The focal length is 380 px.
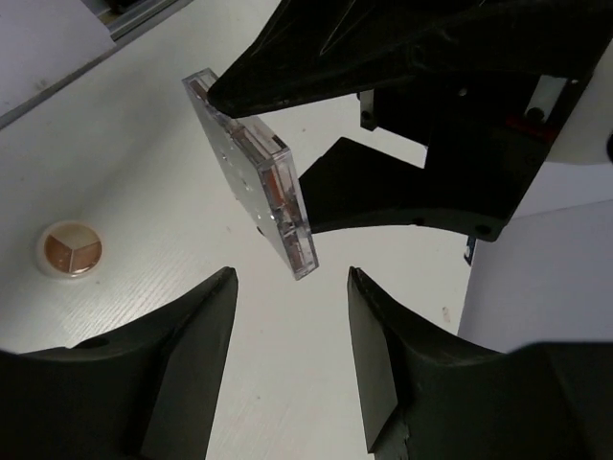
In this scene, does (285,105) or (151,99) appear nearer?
(285,105)

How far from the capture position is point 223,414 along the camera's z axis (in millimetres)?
381

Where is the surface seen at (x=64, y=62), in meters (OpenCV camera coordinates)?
(-0.218, -0.155, 0.333)

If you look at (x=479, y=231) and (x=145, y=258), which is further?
(x=145, y=258)

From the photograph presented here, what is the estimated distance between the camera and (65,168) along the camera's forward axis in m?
0.32

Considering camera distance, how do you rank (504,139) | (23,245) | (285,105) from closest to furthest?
(285,105), (504,139), (23,245)

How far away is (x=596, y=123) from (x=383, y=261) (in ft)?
1.54

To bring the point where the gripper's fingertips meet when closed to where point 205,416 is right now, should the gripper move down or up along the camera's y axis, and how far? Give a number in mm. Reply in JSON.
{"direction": "down", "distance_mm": 36}

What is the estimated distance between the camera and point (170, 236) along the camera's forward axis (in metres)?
0.38

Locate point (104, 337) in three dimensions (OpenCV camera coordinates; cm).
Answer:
(-4.4, 2.2, 8.0)

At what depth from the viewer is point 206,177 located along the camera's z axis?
417 mm

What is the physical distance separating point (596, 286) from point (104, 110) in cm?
77.9

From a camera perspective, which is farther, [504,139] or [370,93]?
[370,93]

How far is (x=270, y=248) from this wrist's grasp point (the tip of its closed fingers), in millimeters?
312

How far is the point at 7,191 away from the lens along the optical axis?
293mm

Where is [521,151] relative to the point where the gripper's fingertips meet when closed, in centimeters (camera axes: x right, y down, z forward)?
(9.7, -5.2, 0.9)

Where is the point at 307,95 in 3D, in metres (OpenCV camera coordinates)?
(0.000, -0.046, 0.124)

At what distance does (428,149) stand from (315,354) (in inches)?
13.82

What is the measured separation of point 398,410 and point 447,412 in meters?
0.02

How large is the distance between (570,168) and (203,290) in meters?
0.83

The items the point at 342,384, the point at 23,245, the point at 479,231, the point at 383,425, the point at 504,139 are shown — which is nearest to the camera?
the point at 383,425

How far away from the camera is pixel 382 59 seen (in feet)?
0.39

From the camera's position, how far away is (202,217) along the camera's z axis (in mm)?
405

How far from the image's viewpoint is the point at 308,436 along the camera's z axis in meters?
0.45

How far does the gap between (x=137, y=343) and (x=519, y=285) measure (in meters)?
0.81

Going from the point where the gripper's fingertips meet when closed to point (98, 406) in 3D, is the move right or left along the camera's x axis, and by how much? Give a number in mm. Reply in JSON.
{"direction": "left", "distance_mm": 25}

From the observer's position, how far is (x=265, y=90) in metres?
0.12
